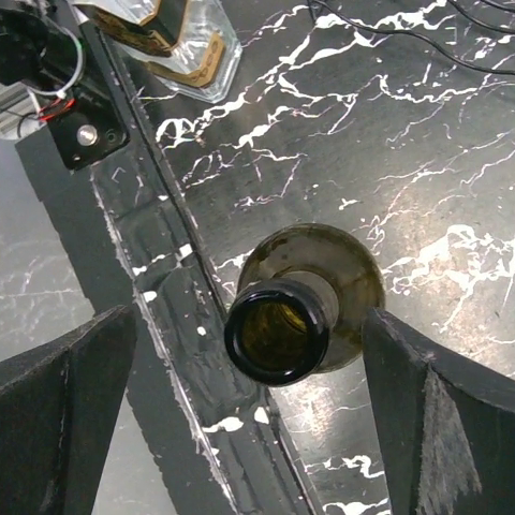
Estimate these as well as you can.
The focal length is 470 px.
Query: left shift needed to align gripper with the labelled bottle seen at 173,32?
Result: Yes.
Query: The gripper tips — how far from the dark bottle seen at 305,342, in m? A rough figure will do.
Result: Distance is 0.03 m.
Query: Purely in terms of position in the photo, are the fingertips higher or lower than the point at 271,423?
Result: The fingertips are higher in the photo.
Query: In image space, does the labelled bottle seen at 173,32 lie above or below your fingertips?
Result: In the frame, the labelled bottle seen at 173,32 is above the fingertips.
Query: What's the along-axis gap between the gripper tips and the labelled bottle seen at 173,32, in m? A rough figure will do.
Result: About 0.22 m along the axis.
